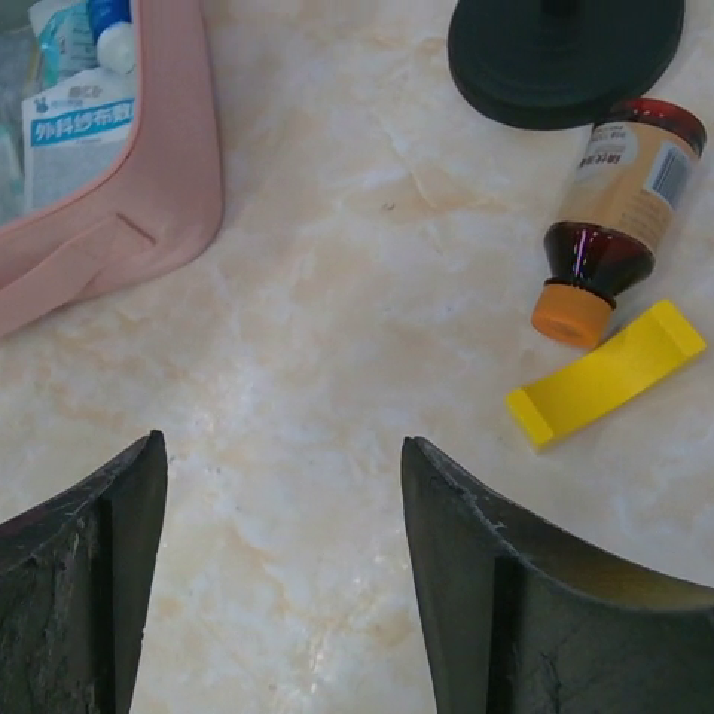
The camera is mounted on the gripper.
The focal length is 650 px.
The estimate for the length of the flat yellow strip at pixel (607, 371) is 8 centimeters.
